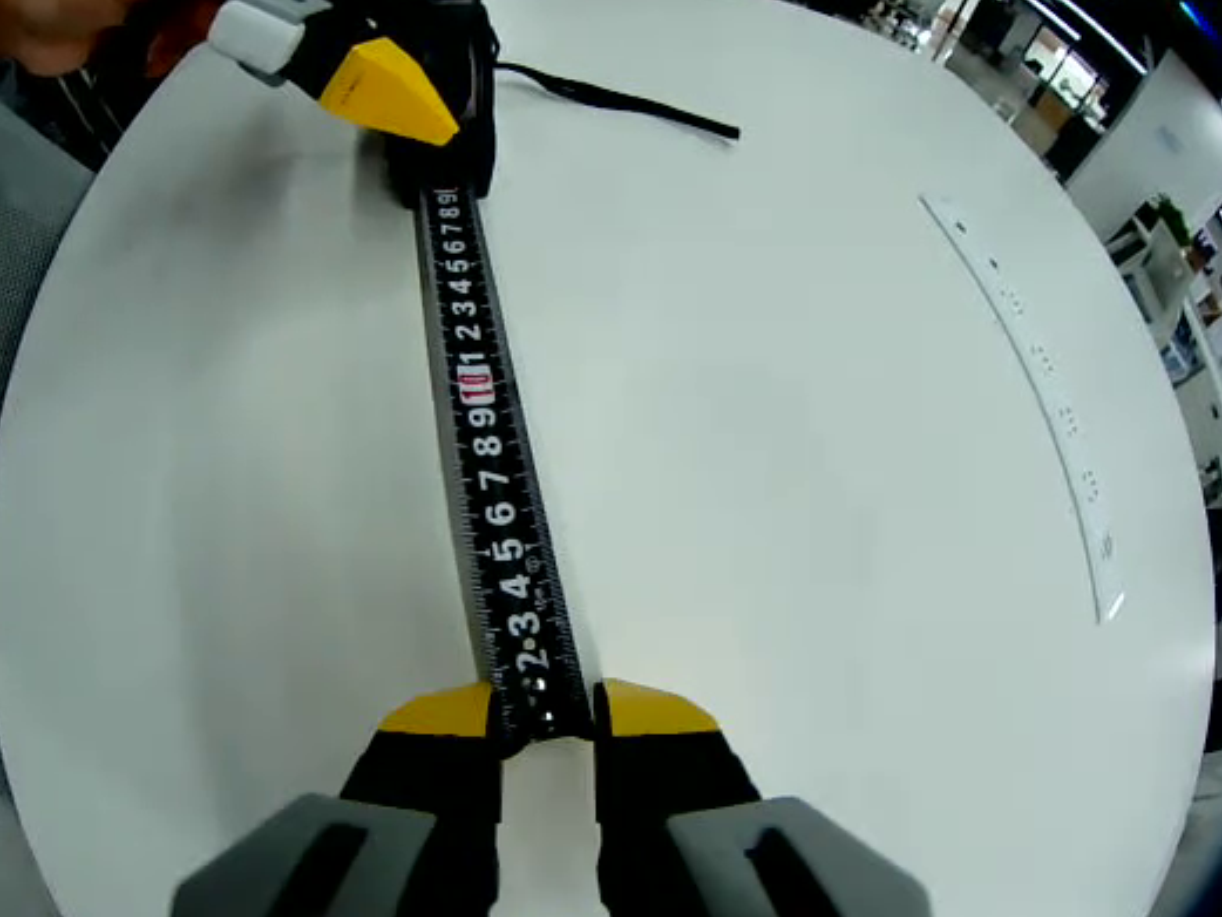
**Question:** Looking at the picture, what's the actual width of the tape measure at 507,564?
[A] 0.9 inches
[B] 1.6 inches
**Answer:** A

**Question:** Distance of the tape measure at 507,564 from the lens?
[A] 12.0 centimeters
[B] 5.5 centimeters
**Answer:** A

